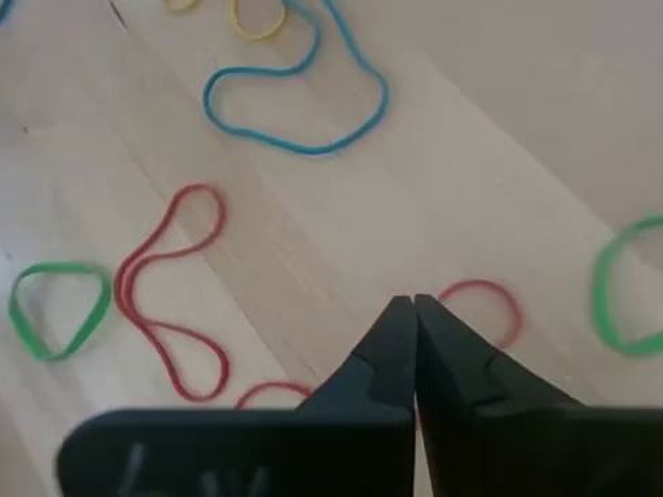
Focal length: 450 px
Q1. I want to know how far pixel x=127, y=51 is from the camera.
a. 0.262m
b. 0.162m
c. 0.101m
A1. a. 0.262m

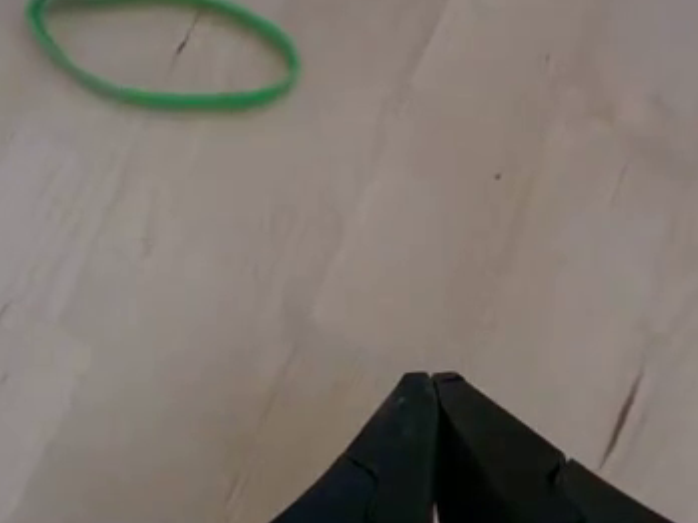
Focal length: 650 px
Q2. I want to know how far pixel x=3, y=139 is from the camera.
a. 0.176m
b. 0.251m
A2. a. 0.176m

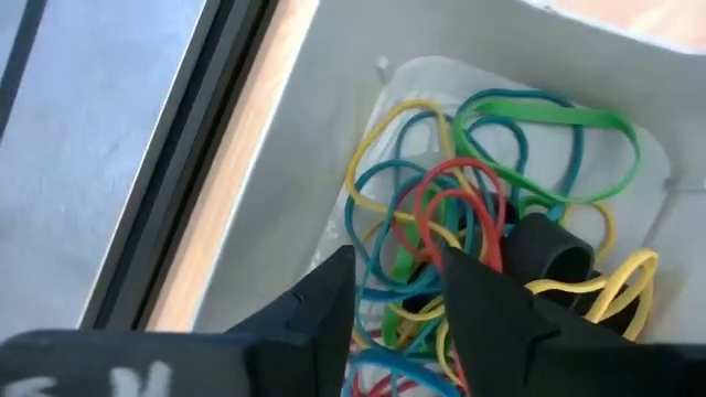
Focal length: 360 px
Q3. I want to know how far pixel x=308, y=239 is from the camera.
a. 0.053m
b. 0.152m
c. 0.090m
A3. b. 0.152m

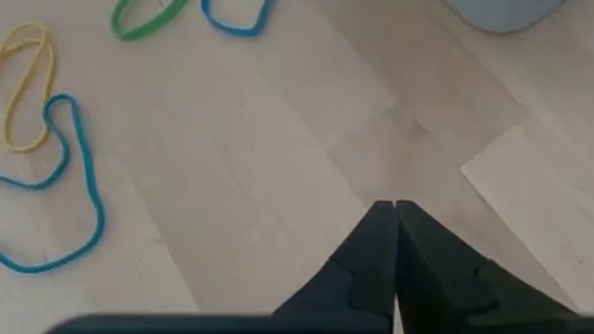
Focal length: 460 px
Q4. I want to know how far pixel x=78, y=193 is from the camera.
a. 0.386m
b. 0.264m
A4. b. 0.264m

